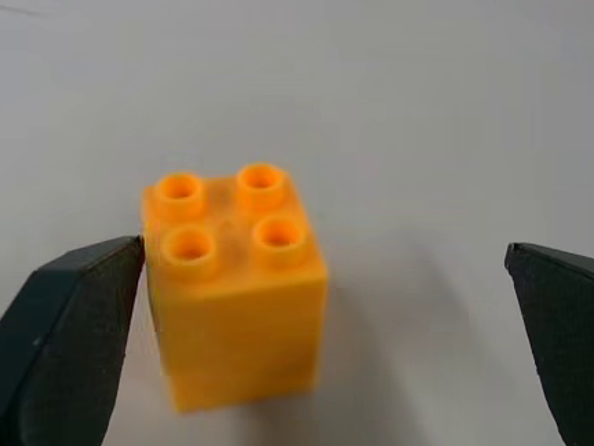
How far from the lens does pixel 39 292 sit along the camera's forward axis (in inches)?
2.77

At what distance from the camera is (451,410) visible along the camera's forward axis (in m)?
0.120

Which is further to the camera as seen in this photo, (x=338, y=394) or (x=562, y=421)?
(x=338, y=394)

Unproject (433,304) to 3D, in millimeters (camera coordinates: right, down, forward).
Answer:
(35, 21, 141)

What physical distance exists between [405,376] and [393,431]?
0.014 m

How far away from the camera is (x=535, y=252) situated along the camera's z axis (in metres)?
0.095

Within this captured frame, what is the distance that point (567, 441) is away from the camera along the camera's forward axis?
0.081 metres

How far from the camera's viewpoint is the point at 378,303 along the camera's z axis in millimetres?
142

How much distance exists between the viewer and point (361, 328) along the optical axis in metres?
0.136

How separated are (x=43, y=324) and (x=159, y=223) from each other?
0.045 meters

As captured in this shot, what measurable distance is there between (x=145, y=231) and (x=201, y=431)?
0.146 feet

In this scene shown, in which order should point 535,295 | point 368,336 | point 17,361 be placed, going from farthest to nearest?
point 368,336, point 535,295, point 17,361

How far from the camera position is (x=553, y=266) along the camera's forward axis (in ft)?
0.291

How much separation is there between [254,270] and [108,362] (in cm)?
3.1

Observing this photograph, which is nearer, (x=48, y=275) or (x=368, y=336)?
(x=48, y=275)

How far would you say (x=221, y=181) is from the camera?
11.9cm

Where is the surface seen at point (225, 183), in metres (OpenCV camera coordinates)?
(-0.016, -0.009, 0.118)

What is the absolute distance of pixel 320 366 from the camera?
0.129 meters

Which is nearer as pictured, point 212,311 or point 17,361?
point 17,361

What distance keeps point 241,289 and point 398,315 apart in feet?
0.184

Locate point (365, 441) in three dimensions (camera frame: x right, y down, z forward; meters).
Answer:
(0.015, 0.047, 0.115)

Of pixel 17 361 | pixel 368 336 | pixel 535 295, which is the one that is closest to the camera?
pixel 17 361
